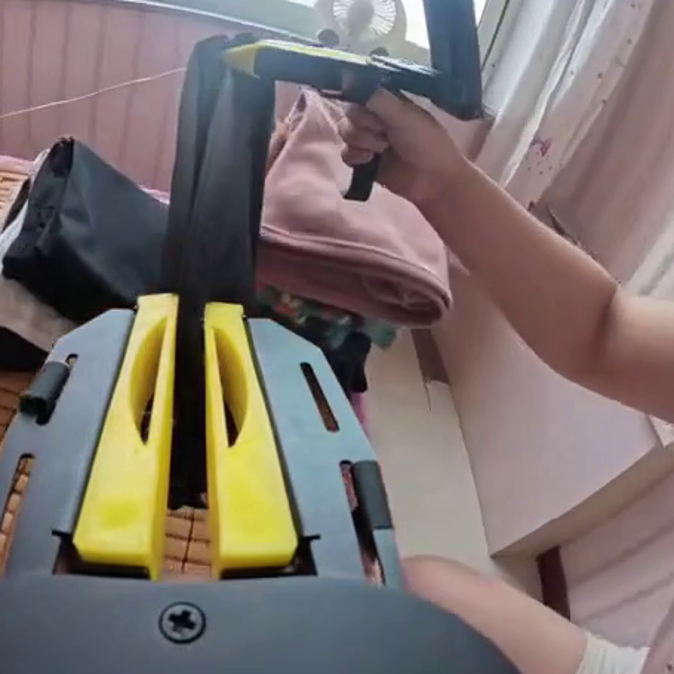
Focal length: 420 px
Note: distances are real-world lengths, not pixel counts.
Length of the straight line joining pixel 322,499 and pixel 74,45? 173.3 cm.
Length of the straight line joining pixel 95,237 and pixel 49,227? 6.7 cm.
Length of the straight line joining pixel 39,211 and pixel 351,222? 40.1 cm.
